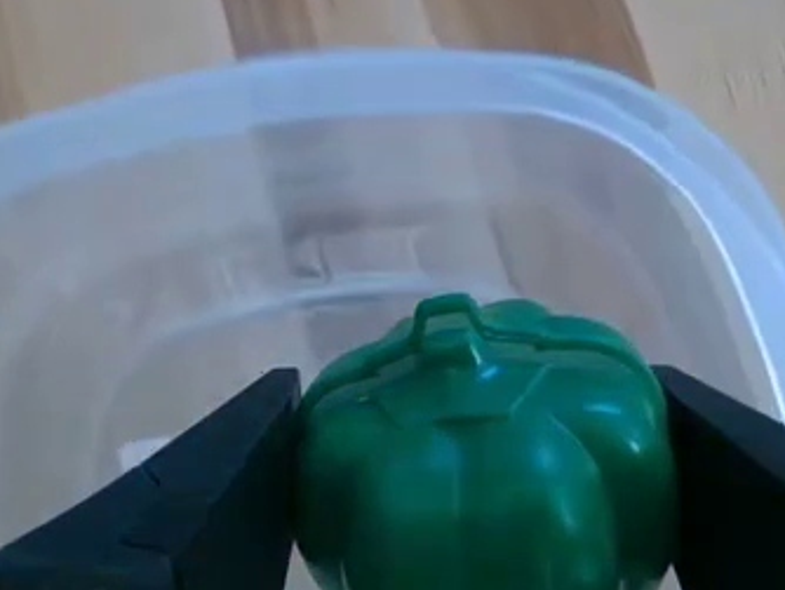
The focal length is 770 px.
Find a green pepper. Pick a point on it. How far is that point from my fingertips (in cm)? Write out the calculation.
Where the fingertips would meet: pixel (479, 406), depth ~ 10.9 cm
Green pepper: pixel (485, 483), depth ~ 7.6 cm
Forward = object depth - fingertip depth = 7.6 - 10.9 = -3.3 cm
Right of the fingertips ~ -0.3 cm
Down from the fingertips ~ 0.2 cm
Total distance = sqrt(forward**2 + right**2 + down**2) = sqrt((-3.3)**2 + (-0.3)**2 + 0.2**2) = 3.3 cm
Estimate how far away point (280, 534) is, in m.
0.089
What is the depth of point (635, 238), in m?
0.159
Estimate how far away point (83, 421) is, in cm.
15.6
